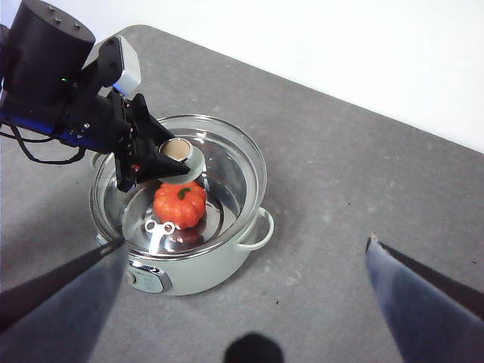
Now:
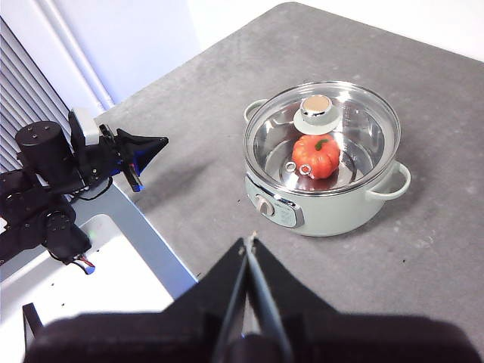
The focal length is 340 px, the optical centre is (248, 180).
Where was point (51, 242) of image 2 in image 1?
out of view
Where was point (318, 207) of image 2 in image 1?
[185, 269]
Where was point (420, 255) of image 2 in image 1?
[291, 293]
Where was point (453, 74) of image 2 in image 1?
[301, 105]
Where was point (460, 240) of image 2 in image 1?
[324, 270]
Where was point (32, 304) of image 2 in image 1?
out of view
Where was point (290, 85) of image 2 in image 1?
hidden
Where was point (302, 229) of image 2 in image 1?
[171, 291]
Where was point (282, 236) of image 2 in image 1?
[150, 299]
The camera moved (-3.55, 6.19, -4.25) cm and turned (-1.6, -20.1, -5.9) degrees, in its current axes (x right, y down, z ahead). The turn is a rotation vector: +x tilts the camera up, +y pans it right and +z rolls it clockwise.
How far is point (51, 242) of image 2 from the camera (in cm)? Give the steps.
Match in image 1: out of view, so can't triangulate
Estimated depth ≈ 54.3 cm
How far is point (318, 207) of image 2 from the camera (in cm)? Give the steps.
Match in image 1: (185, 269)
Lens distortion: small
Corrected for the turn = (185, 269) rotated by (1.6, 20.1, 5.9) degrees = (297, 258)
Disparity in y = 258 − 207 = 51 px
Pixels from centre = 258 − 180 = 78 px
Depth = (focal length × move down − pixels from centre × move ahead) / disparity = (340 × 6.19 − 78 × (-4.25)) / 51 = (2104.6 − (-331.5)) / 51 = 2436.1 / 51 = 47.8 cm
